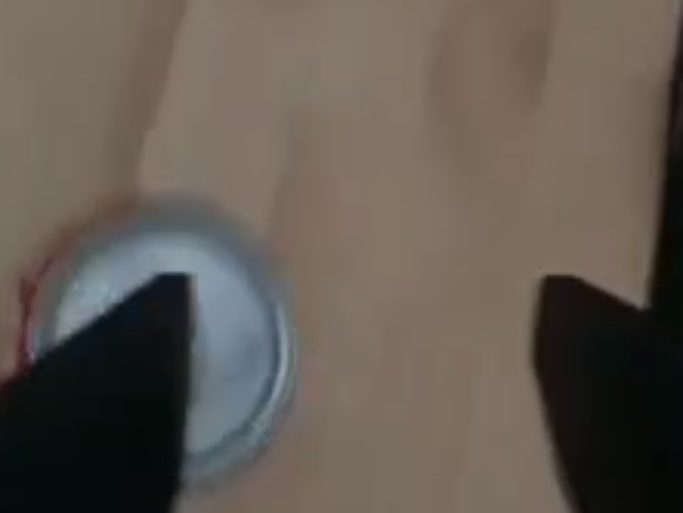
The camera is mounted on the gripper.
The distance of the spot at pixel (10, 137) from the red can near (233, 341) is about 14.7 cm.
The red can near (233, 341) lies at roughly 20.8 cm from the camera.
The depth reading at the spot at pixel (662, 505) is 8.3 cm.
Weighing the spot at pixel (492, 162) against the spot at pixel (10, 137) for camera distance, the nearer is the spot at pixel (10, 137).
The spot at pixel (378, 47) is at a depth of 36.4 cm.
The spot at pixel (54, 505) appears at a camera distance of 6.1 cm.
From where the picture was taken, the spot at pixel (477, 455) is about 35.8 cm away.
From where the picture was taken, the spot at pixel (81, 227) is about 32.0 cm away.
